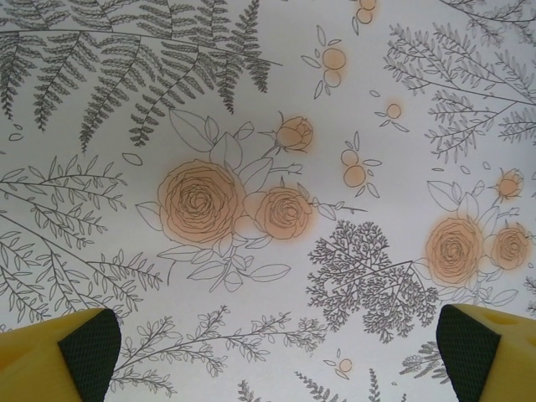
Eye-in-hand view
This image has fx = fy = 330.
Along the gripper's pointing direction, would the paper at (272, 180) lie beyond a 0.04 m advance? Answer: Yes.
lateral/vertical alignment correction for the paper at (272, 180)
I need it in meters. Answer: Left 0.001 m, up 0.010 m.
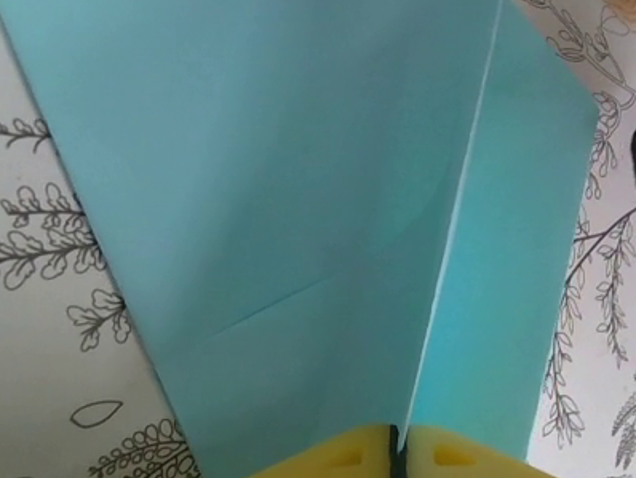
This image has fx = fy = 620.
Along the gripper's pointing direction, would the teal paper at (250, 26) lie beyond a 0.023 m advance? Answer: Yes.
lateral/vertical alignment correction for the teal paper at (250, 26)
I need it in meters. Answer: Left 0.028 m, up 0.055 m.
